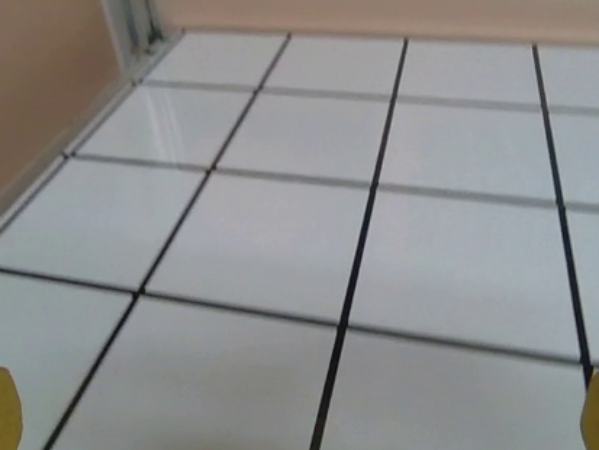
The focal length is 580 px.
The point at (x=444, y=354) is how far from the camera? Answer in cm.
~24.3 cm
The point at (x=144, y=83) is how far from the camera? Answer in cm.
~44.1 cm
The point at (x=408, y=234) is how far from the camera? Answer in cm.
~29.8 cm
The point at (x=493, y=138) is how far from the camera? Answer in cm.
~35.7 cm
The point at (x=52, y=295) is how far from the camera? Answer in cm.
~28.2 cm
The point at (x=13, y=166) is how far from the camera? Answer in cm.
~40.4 cm
